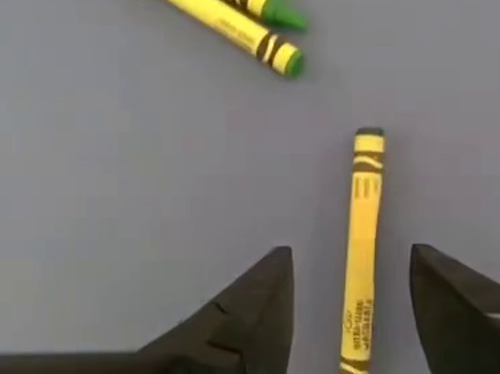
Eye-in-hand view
The fingertips would draw even with the yellow crayon at x=358, y=274 after a forward move of 1.3 centimetres.
For the fingers to line up with the yellow crayon at x=358, y=274, the hand should shift 0.3 centimetres right.
To line the gripper up with the yellow crayon at x=358, y=274 in its own frame, it must move 0.8 centimetres down.
